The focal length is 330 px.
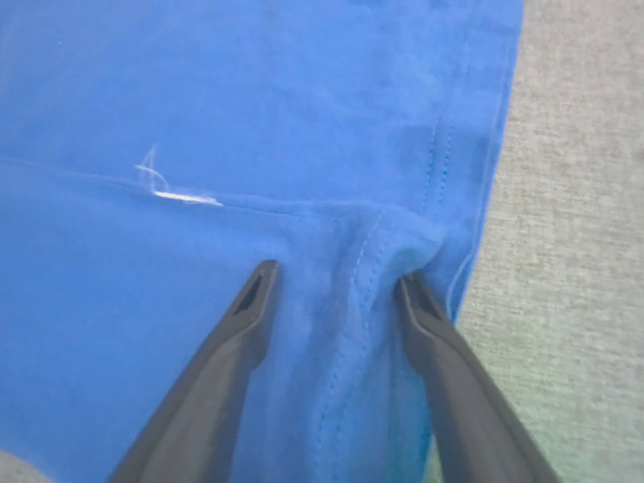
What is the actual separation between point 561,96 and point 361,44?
0.252 feet

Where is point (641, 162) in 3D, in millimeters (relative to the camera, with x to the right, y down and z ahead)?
(101, -25, 100)

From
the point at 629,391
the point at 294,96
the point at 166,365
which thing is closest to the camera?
the point at 629,391

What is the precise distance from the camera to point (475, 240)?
0.326 feet

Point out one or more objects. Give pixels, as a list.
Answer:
- hem (357,268)

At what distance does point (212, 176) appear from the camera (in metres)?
0.12

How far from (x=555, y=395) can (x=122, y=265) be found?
0.456 feet

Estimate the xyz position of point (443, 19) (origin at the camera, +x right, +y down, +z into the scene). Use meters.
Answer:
(0.050, -0.091, 0.133)

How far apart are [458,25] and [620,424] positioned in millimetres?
144

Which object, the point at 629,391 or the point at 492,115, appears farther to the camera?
the point at 492,115

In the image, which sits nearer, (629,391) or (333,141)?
(629,391)

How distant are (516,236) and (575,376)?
4.0cm

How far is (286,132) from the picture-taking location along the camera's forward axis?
0.12 m

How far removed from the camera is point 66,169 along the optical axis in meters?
0.14

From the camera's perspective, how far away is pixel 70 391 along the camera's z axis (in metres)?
0.11

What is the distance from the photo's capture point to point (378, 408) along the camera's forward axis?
0.295ft

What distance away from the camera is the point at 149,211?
0.399 ft

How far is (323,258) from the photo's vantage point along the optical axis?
106 millimetres
